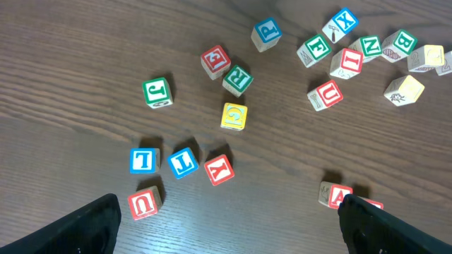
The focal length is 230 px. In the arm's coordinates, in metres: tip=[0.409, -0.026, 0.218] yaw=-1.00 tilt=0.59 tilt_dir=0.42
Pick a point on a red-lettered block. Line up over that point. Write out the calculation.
Red-lettered block: pixel (219, 168)
Going straight down, the gripper lands at: (211, 173)
Gap right in the picture ≈ 0.010 m
Gap up in the picture ≈ 0.005 m
Picture right, in the arm's axes = (cos(yaw), sin(yaw)) = (cos(-1.00), sin(-1.00)) = (0.540, -0.841)
Picture up, in the arm's axes = (-sin(yaw), cos(yaw)) = (0.841, 0.540)
Move = gap right · picture right + gap up · picture up = 0.010 · (0.540, -0.841) + 0.005 · (0.841, 0.540) = (0.010, -0.006) m
Target = tip + move = (0.409, -0.026) + (0.010, -0.006) = (0.419, -0.032) m
Length of the move = √(0.010² + (-0.006)²) = 0.012 m
Lined up to begin with (within 0.02 m)? 0.012 < 0.02, so yes
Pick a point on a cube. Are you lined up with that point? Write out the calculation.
Cube: pixel (344, 22)
Going straight down, the gripper lands at: (211, 173)
Gap right in the picture ≈ 0.183 m
Gap up in the picture ≈ 0.208 m
Picture right, in the arm's axes = (cos(yaw), sin(yaw)) = (cos(-1.00), sin(-1.00)) = (0.540, -0.841)
Picture up, in the arm's axes = (-sin(yaw), cos(yaw)) = (0.841, 0.540)
Move = gap right · picture right + gap up · picture up = 0.183 · (0.540, -0.841) + 0.208 · (0.841, 0.540) = (0.274, -0.042) m
Target = tip + move = (0.409, -0.026) + (0.274, -0.042) = (0.683, -0.068) m
Length of the move = √(0.274² + (-0.042)²) = 0.277 m
Lined up (within 0.02 m)? 0.277 ≥ 0.02, so no
